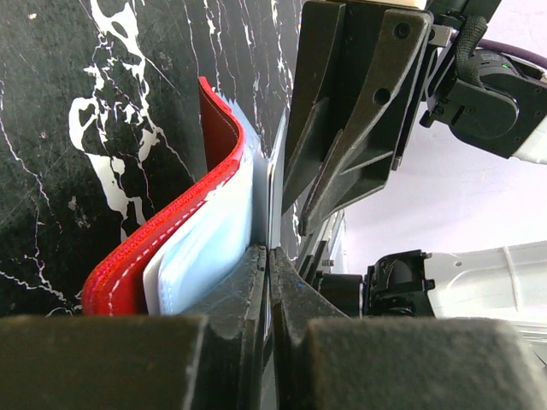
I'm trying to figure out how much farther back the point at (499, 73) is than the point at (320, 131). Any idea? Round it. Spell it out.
Four centimetres

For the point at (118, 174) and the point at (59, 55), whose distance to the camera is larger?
The point at (118, 174)

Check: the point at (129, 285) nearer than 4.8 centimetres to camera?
No

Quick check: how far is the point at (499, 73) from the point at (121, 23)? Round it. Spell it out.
Twenty-four centimetres

